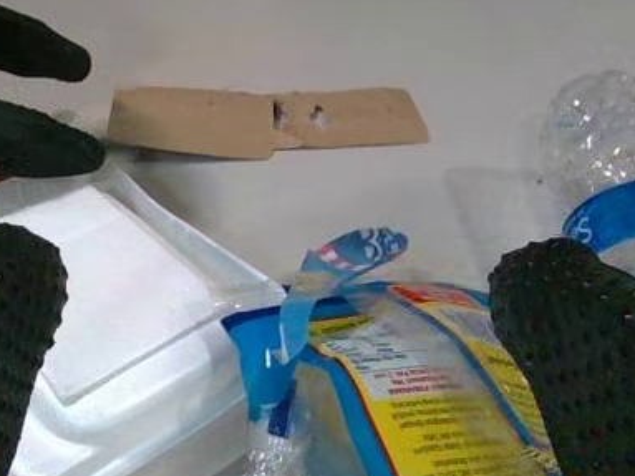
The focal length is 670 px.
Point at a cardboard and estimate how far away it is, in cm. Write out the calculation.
Location: (226, 125)
Edges: (110, 123), (423, 123)
Size in the image = 423 - 110 = 313 px
Physical size ≈ 15.4 cm
Distance from the camera = focal length · physical size / size in the image = 670 · 15.4 / 313 = 33.0 cm
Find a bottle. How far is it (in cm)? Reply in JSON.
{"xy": [624, 160], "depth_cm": 22.1}
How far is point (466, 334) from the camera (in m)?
0.18
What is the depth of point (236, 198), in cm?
29.1
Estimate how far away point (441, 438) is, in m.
0.14
